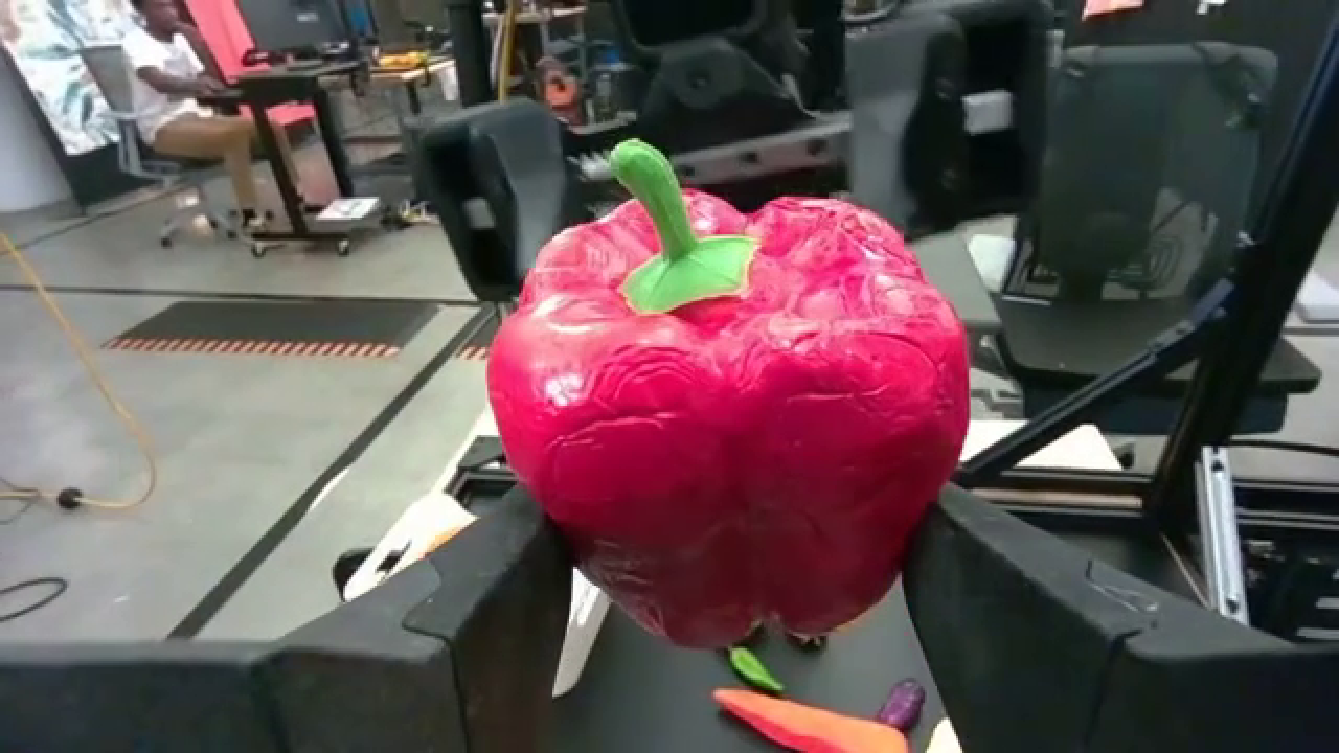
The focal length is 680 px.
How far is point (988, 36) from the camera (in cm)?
17.5
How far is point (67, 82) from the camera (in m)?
4.967
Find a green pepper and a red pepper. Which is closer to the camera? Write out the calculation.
Green pepper: at (745, 662), depth ≈ 54.9 cm
Red pepper: at (727, 362), depth ≈ 8.3 cm
Compare the depths: 8.3 < 54.9
Closer: red pepper
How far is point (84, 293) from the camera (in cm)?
386.8
